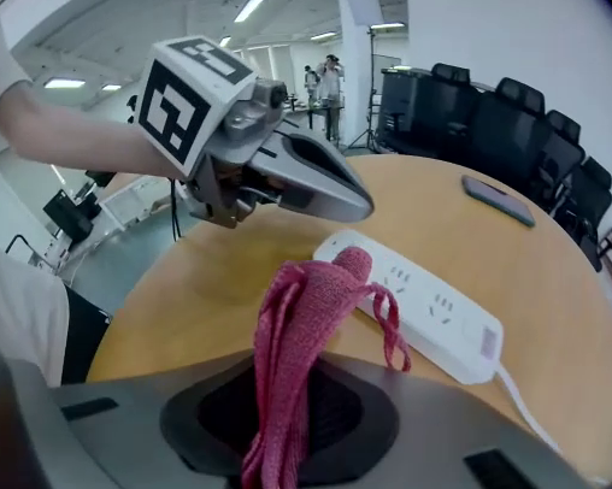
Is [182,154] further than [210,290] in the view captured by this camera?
No

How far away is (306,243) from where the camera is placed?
0.213 m

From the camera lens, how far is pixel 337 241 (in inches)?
7.76

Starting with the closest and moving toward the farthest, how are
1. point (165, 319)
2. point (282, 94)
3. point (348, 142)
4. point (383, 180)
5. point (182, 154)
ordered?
point (182, 154)
point (282, 94)
point (165, 319)
point (383, 180)
point (348, 142)

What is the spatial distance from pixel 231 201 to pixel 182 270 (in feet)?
0.423

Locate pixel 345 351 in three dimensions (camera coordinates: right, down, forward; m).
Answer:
(0.034, 0.087, 0.136)

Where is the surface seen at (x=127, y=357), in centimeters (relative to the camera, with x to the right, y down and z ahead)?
(-19.0, 12.0, 11.9)

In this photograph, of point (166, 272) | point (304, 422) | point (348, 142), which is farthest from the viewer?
point (348, 142)

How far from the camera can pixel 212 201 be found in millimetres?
130

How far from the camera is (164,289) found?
0.579 ft

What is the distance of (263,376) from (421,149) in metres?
1.703

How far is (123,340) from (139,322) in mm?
31

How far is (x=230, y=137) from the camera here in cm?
10.6

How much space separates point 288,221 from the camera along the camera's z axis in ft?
0.800

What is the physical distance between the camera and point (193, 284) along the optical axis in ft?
0.590

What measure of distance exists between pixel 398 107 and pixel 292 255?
7.443 ft

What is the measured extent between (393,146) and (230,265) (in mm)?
1648

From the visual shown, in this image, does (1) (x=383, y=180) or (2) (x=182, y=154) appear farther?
(1) (x=383, y=180)

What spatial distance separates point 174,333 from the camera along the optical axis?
0.143 metres

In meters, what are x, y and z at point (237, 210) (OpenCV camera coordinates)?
(-0.058, -0.030, 0.148)

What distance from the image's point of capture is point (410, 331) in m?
0.131

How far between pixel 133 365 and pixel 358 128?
9.289 feet

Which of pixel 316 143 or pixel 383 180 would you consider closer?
pixel 316 143
